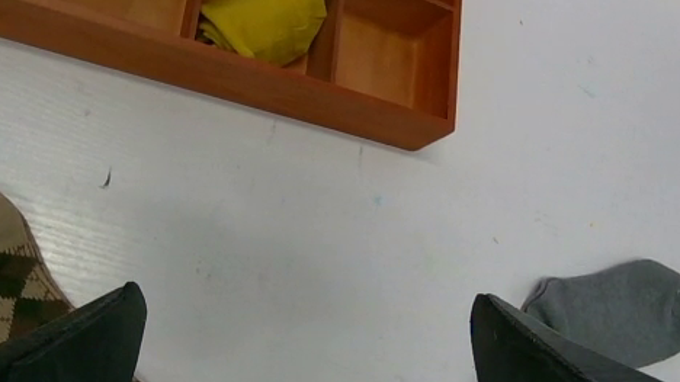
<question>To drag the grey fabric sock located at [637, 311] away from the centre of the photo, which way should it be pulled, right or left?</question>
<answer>right</answer>
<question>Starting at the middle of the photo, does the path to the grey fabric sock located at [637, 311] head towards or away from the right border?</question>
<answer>towards</answer>
